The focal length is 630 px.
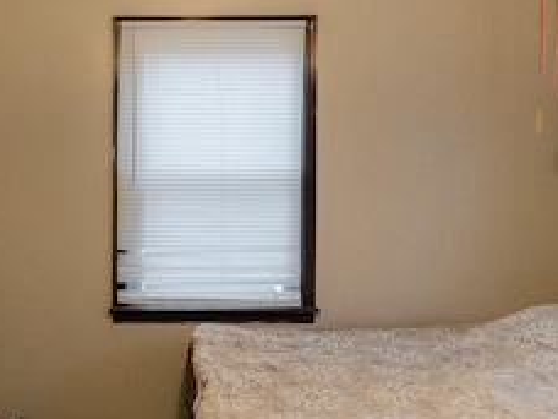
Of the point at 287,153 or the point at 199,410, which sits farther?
the point at 287,153

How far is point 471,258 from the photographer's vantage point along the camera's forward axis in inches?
133

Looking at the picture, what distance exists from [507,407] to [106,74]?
212 cm

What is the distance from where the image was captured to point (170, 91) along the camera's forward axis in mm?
3018

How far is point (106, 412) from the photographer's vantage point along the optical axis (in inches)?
117

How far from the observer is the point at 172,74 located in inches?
119

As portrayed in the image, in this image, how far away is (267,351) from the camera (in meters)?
2.61

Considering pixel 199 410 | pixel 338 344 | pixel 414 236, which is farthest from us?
pixel 414 236

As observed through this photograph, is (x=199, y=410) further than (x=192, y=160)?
No

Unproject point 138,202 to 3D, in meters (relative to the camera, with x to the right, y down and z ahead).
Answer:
(-0.71, -0.04, 3.02)

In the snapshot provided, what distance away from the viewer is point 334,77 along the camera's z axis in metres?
3.18

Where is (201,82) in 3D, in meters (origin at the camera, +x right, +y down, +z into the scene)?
(-0.40, -0.62, 3.05)

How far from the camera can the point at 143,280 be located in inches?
120

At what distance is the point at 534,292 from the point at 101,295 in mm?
2128

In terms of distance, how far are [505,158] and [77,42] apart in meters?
2.15

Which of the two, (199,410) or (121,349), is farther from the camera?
(121,349)

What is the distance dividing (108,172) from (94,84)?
0.43 meters

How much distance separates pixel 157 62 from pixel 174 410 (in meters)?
1.70

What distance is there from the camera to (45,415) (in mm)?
2915

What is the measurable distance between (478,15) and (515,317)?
1.43 m

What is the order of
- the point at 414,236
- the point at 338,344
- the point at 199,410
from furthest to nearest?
the point at 414,236 → the point at 338,344 → the point at 199,410

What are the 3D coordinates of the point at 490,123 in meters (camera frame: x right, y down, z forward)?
(0.97, -0.42, 3.36)

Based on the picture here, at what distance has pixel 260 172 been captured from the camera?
3.14 metres
